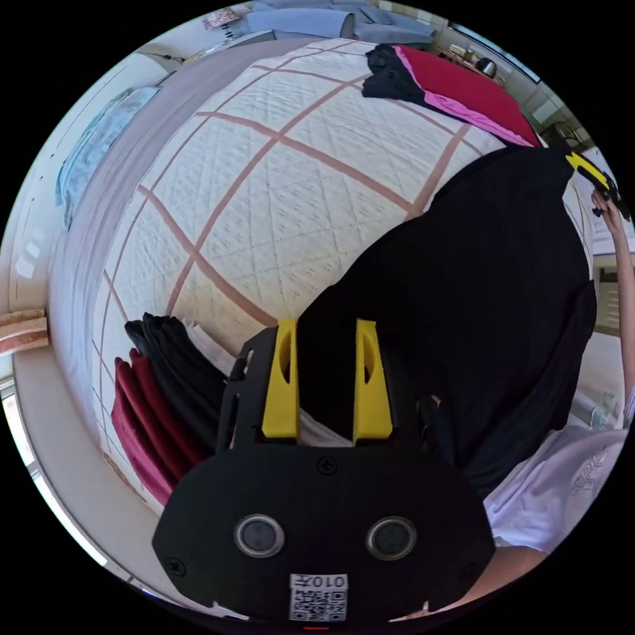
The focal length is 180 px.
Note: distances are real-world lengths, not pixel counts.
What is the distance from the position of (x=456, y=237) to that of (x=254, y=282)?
226mm

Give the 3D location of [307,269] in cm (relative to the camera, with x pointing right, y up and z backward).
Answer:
(-1.3, 5.6, -18.5)

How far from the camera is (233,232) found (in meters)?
0.189

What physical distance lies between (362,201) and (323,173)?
5.9 cm

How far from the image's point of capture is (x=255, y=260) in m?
0.190

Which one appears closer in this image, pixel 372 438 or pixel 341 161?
pixel 372 438

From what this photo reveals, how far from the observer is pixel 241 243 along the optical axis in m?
0.190

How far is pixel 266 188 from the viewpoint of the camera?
0.593 ft

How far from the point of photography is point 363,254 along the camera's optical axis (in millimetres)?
178

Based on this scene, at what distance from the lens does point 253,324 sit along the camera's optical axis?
196 mm

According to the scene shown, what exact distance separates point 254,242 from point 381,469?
0.716ft

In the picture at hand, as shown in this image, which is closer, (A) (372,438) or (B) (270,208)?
(A) (372,438)

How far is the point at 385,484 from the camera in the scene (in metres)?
0.040

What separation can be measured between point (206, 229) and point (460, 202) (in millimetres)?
311

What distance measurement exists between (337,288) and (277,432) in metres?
0.148

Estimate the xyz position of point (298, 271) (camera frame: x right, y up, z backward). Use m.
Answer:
(-0.022, 0.055, -0.186)

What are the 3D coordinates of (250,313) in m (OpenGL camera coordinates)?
(-0.077, 0.012, -0.195)

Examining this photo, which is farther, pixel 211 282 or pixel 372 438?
pixel 211 282

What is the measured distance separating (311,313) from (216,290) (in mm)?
119

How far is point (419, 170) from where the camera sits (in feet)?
0.521

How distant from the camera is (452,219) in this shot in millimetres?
152
